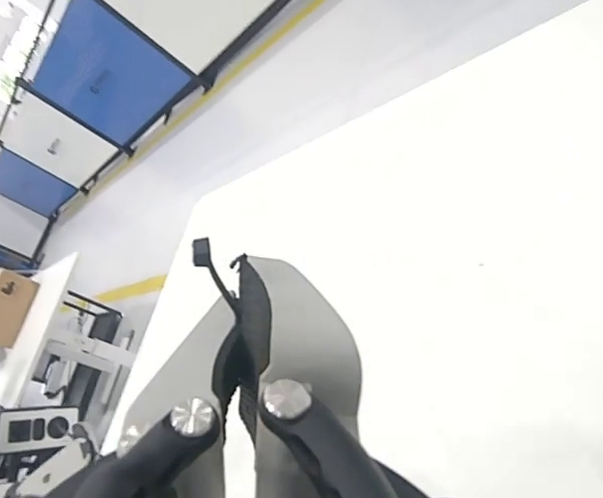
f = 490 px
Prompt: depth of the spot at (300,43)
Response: Around 2381 millimetres.

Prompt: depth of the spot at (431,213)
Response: Around 418 millimetres.

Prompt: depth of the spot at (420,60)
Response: Around 1655 millimetres.

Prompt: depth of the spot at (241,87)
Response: Around 2684 millimetres.

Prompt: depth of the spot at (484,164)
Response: Around 402 millimetres.

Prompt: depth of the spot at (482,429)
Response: Around 299 millimetres.

